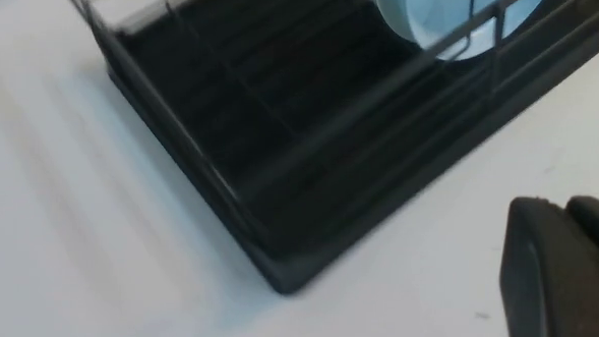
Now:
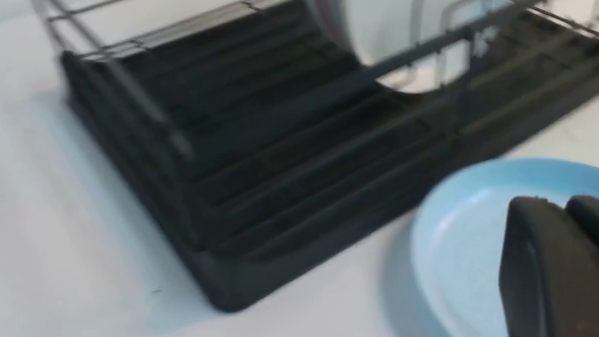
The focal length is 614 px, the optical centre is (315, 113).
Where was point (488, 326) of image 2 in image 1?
hidden
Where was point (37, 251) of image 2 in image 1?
[118, 250]
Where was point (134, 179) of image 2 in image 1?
[189, 170]
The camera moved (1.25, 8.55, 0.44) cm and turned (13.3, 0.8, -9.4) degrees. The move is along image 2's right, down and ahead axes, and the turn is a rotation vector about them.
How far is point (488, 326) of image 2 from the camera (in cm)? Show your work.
Same point in image 1: hidden, so can't triangulate
Depth ~ 34.6 cm
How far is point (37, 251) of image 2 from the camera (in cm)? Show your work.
Same point in image 1: (118, 250)
Lens distortion: small
Corrected for the turn = (118, 250) rotated by (-13.3, -0.8, 9.4) degrees = (59, 372)
Parallax in y = 372 - 251 = 121 px
Pixels from centre = 372 - 113 = 259 px
Depth = (focal length * move down - pixels from centre * move ahead) / parallax = (614 * 8.55 - 259 * 0.44) / 121 = (5249.7 - 113.96) / 121 = 5135.74 / 121 = 42.4 cm
